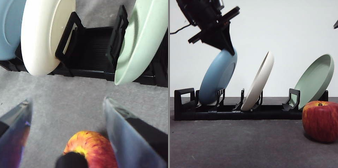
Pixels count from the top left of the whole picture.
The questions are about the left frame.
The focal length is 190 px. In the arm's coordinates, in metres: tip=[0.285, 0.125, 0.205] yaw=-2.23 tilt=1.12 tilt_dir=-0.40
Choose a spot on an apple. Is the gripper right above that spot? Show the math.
Apple: at (93, 147)
Spot straight below the gripper: (132, 162)
Error right in the image ≈ -0.033 m
Error up in the image ≈ 0.008 m
Image right, in the arm's axes = (cos(yaw), sin(yaw)) = (cos(-2.23), sin(-2.23)) = (-0.612, -0.790)
Image up, in the arm's axes = (-sin(yaw), cos(yaw)) = (0.790, -0.612)
Move = error right × image right + error up × image up = -0.033 × (-0.612, -0.790) + 0.008 × (0.790, -0.612) = (0.027, 0.021) m
New position = tip + move = (0.285, 0.125) + (0.027, 0.021) = (0.312, 0.146) m
Length of the move = √(0.027² + 0.021²) = 0.034 m
Lined up (within 0.02 m)? 0.034 ≥ 0.02, so no
